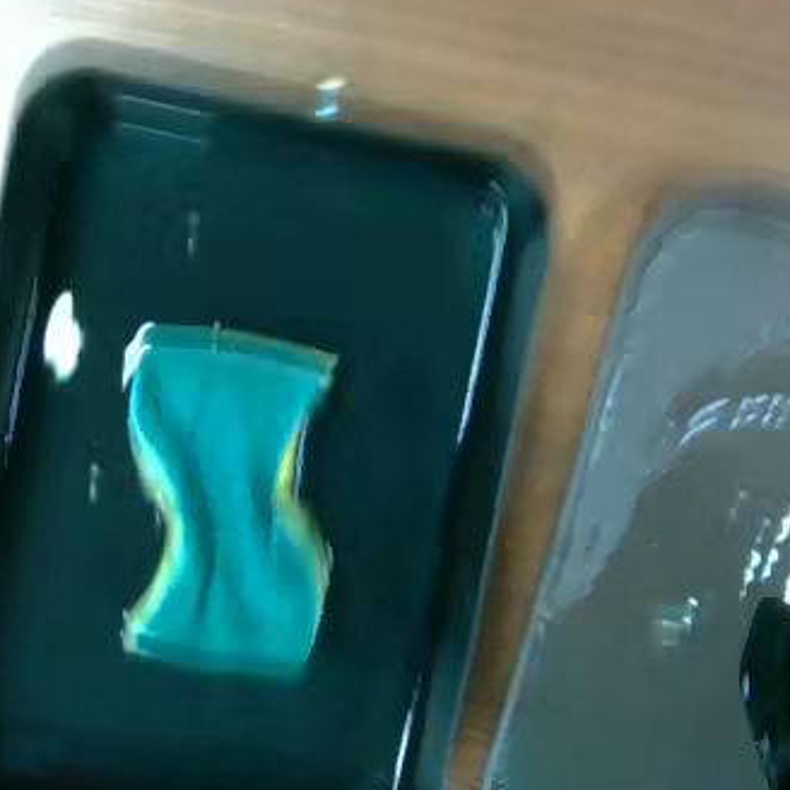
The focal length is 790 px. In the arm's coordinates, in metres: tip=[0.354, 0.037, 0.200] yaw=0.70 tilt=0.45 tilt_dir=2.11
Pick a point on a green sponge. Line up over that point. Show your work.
Green sponge: at (227, 386)
Spot straight below the gripper: (315, 447)
Error right in the image ≈ -0.032 m
Error up in the image ≈ 0.024 m
Image right, in the arm's axes = (cos(yaw), sin(yaw)) = (cos(0.70), sin(0.70)) = (0.765, 0.644)
Image up, in the arm's axes = (-sin(yaw), cos(yaw)) = (-0.644, 0.765)
Move = error right × image right + error up × image up = -0.032 × (0.765, 0.644) + 0.024 × (-0.644, 0.765) = (-0.040, -0.002) m
Goal = tip + move = (0.354, 0.037) + (-0.040, -0.002) = (0.314, 0.035) m
Distance to move = √((-0.040)² + (-0.002)²) = 0.040 m
Lined up before the move (within 0.02 m)? 0.040 ≥ 0.02, so no
